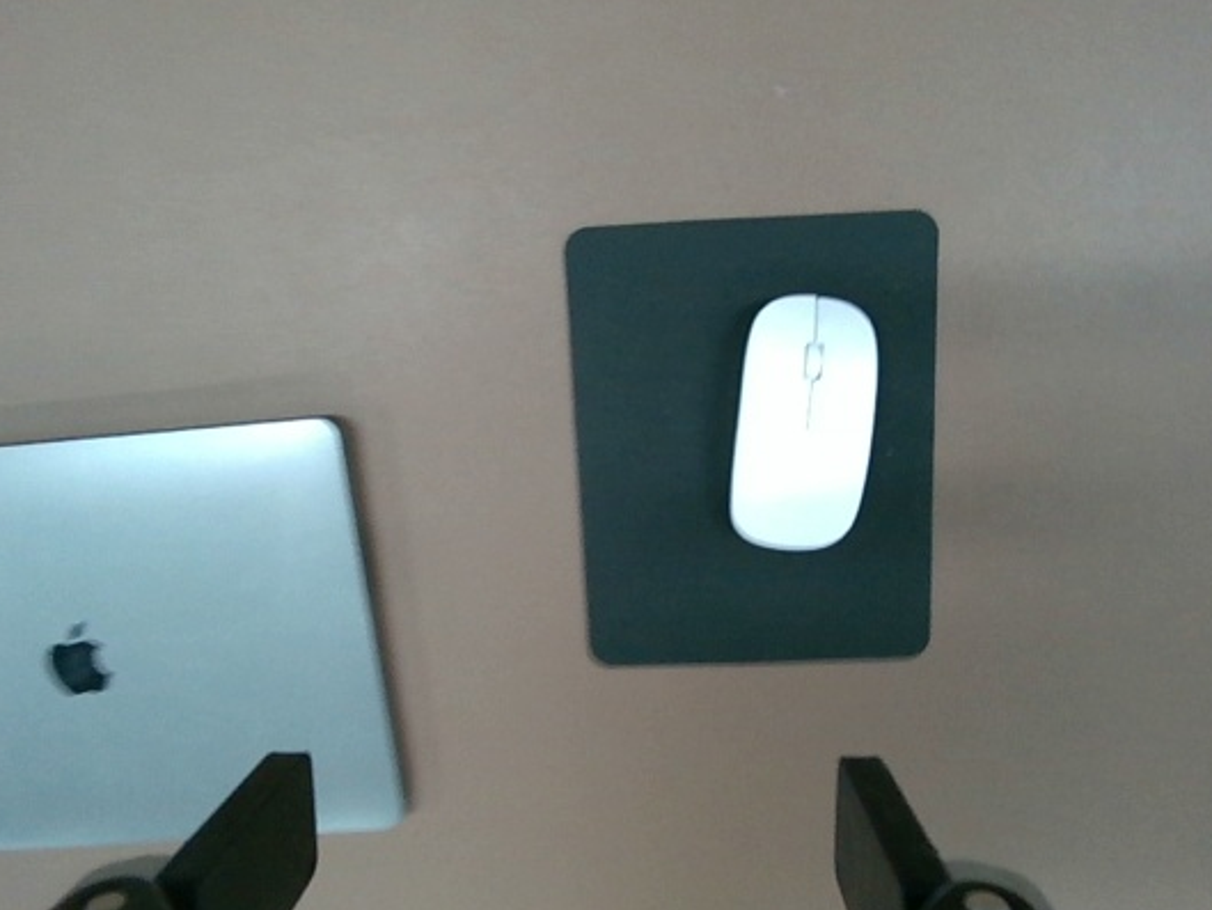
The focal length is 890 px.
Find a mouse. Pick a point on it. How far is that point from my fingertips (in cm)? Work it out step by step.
Where the fingertips would meet: pixel (574, 801), depth ≈ 16.4 cm
Mouse: pixel (809, 374), depth ≈ 37.7 cm
Forward = object depth - fingertip depth = 37.7 - 16.4 = 21.3 cm
Right of the fingertips ≈ 8.6 cm
Down from the fingertips ≈ -10.1 cm
Straight-line distance = √(forward² + right² + down²) = √(21.3² + 8.6² + (-10.1)²) = 25.1 cm
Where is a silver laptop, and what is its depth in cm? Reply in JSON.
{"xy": [131, 615], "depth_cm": 43.0}
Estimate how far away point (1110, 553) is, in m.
0.42
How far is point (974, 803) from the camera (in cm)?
44.6
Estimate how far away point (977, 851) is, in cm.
45.2
